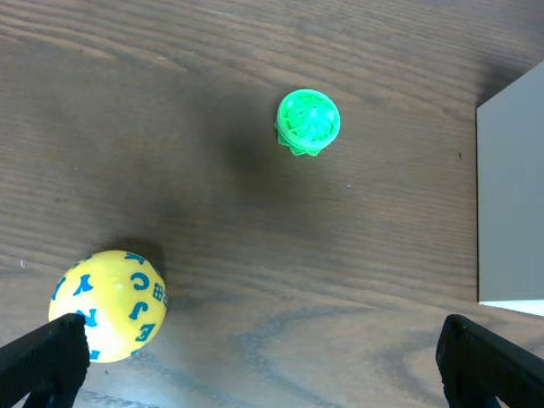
The horizontal and vertical correction to target the green ball at 306,120 is 3.9 cm to the right and 0.4 cm up.
The camera sees the green ball at 306,120 at a depth of 29.0 cm.
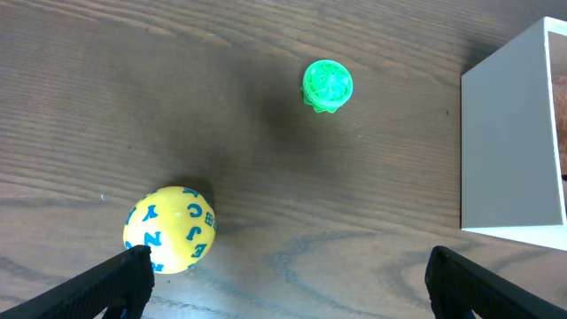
The camera sees the yellow lettered ball at 170,228 at a depth of 19.6 cm.
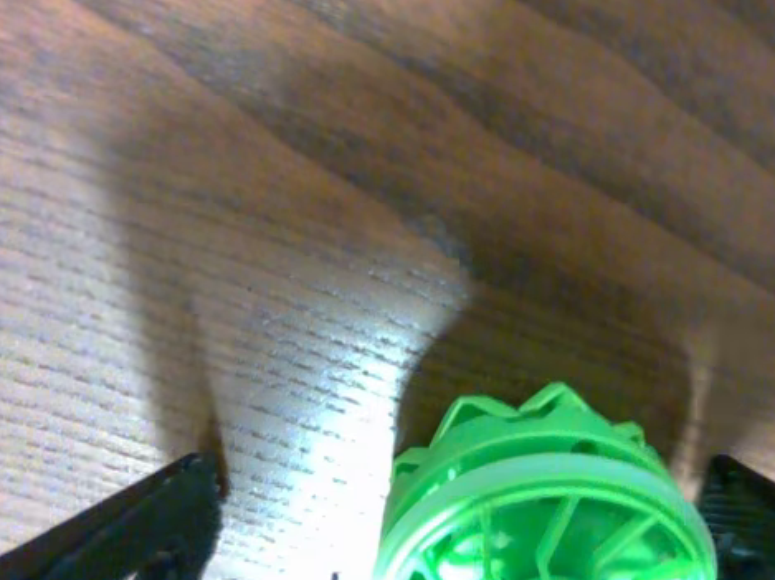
The camera sees the green slotted ball at 546,503 at a depth of 7.3 cm.
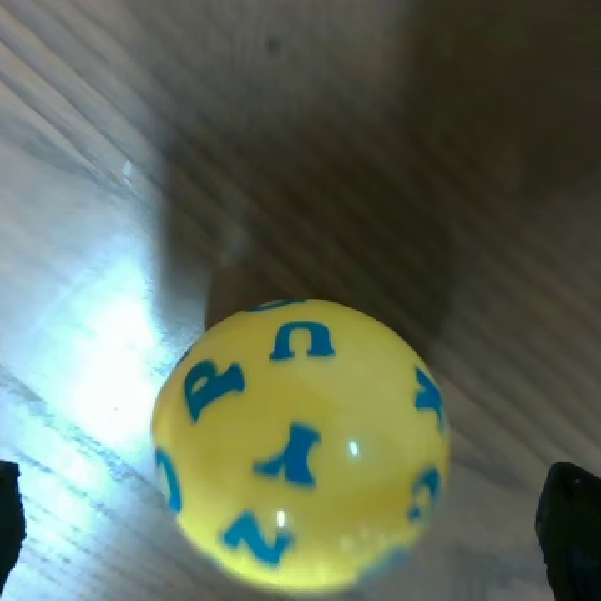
The camera sees the yellow ball at 299,449 at a depth of 9.6 cm.
